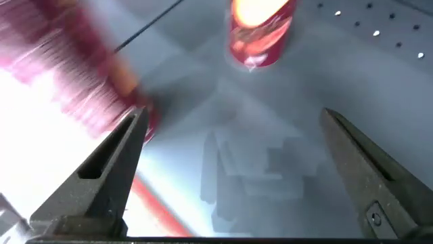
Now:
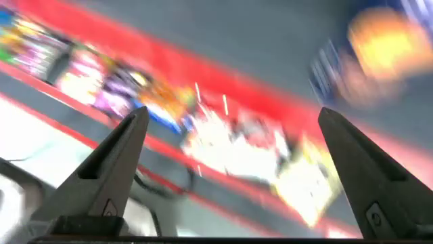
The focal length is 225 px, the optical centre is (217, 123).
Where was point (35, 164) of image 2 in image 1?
hidden
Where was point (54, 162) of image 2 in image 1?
hidden
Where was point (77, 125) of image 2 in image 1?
hidden
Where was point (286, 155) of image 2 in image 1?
out of view
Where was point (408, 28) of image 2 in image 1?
out of view
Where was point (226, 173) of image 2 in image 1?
out of view
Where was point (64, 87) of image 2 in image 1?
hidden
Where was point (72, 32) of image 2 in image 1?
hidden
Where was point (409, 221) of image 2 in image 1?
on the gripper
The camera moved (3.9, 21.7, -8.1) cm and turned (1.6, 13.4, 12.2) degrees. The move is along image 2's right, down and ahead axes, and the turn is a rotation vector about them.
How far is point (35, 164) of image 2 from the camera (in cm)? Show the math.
In image 1: hidden, so can't triangulate
Depth by eye ≈ 108.8 cm
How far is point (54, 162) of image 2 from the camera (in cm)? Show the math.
In image 1: hidden, so can't triangulate
Depth by eye ≈ 109.3 cm
